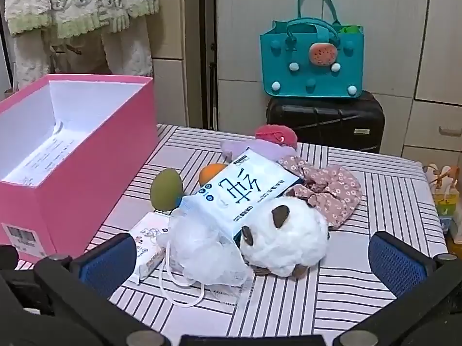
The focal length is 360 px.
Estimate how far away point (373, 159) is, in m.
0.54
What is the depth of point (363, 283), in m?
0.33
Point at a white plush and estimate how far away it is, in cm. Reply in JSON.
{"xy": [300, 239], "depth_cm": 31.2}
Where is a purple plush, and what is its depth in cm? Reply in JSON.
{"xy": [268, 149], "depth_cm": 48.2}
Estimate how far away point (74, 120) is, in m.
0.56
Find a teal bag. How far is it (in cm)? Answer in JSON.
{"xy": [308, 55], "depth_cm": 97.5}
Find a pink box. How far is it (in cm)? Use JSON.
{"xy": [50, 180], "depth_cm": 29.1}
